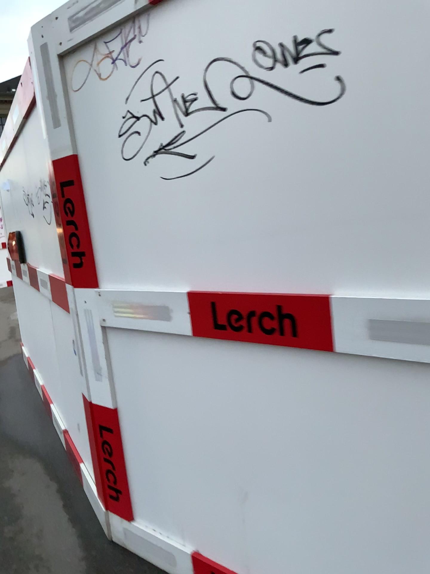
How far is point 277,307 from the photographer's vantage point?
4.26 ft

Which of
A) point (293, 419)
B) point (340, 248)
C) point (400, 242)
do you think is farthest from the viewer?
point (293, 419)

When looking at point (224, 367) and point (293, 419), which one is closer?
point (293, 419)

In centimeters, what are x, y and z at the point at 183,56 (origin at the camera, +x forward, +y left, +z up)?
(137, 9, 65)

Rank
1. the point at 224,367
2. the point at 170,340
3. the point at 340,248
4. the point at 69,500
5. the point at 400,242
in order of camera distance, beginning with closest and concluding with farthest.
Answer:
the point at 400,242 < the point at 340,248 < the point at 224,367 < the point at 170,340 < the point at 69,500

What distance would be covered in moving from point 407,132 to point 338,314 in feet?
1.45

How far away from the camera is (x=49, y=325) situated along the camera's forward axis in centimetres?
284

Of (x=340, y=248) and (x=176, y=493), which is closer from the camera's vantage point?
(x=340, y=248)

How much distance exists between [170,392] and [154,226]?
59cm

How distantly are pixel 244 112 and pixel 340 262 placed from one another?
48 centimetres

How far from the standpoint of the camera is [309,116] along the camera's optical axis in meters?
1.15

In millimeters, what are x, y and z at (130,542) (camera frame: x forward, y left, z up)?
(2014, 356, -1108)

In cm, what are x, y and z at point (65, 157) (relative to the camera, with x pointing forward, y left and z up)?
(187, 59, 49)

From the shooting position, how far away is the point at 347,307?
3.79 ft

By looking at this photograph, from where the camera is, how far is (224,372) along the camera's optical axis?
1502 millimetres

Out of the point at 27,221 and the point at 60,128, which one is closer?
the point at 60,128

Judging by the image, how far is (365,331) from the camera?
3.73ft

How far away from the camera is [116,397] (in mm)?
1909

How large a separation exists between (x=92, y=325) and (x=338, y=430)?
41.8 inches

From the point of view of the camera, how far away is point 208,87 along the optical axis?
4.36 ft

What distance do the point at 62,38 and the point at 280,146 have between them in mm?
984

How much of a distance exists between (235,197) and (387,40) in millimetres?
532

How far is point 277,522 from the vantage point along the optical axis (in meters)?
1.47
